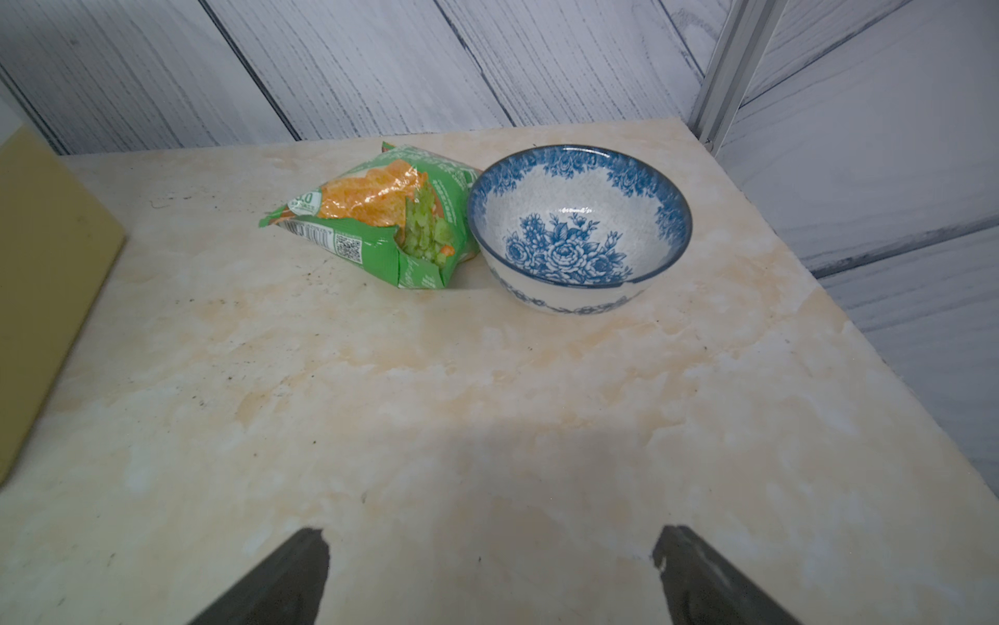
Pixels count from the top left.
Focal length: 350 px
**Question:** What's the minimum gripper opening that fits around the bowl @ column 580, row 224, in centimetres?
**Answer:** Side to side, the width of the bowl @ column 580, row 224 is about 11.3 centimetres.

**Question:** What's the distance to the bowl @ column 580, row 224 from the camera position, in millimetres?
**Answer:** In this image, the depth of the bowl @ column 580, row 224 is roughly 232 millimetres.

